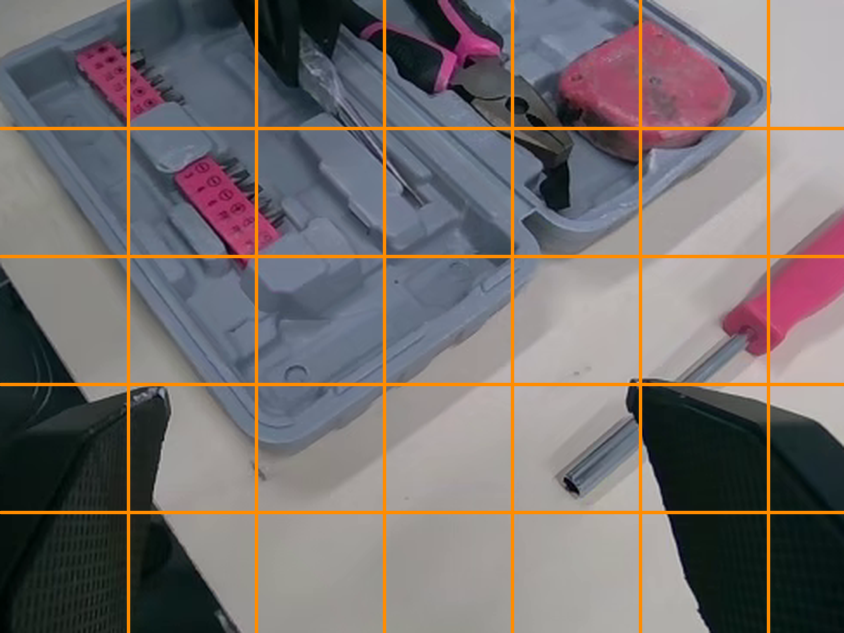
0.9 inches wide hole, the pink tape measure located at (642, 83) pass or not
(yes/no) no
